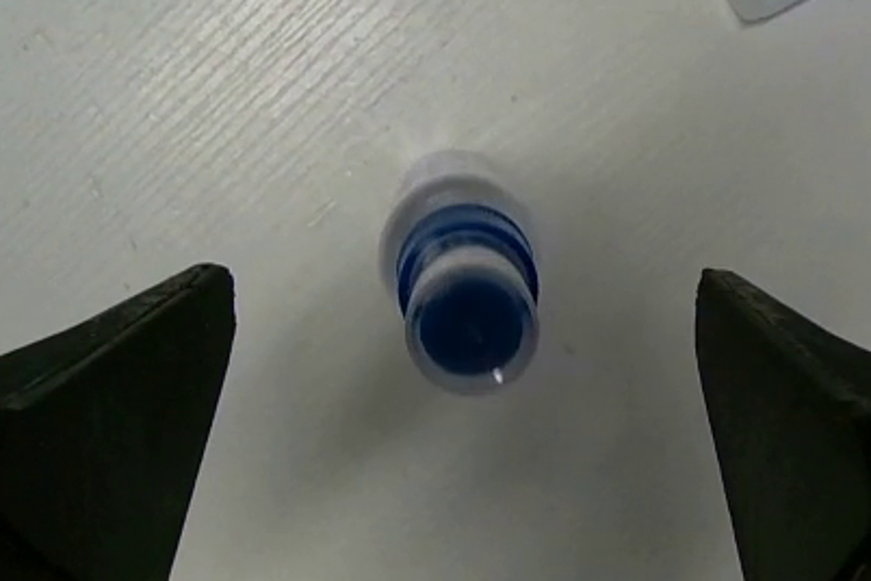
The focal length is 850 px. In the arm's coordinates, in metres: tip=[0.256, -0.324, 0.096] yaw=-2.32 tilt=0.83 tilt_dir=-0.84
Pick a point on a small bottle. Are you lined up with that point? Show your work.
Small bottle: at (460, 280)
Spot straight below the gripper: (460, 288)
Error right in the image ≈ -0.003 m
Error up in the image ≈ 0.009 m
Image right, in the arm's axes = (cos(yaw), sin(yaw)) = (cos(-2.32), sin(-2.32)) = (-0.681, -0.732)
Image up, in the arm's axes = (-sin(yaw), cos(yaw)) = (0.732, -0.681)
Move = error right × image right + error up × image up = -0.003 × (-0.681, -0.732) + 0.009 × (0.732, -0.681) = (0.009, -0.004) m
New position = tip + move = (0.256, -0.324) + (0.009, -0.004) = (0.265, -0.328) m
Length of the move = √(0.009² + (-0.004)²) = 0.010 m
Lined up (within 0.02 m)? 0.010 < 0.02, so yes
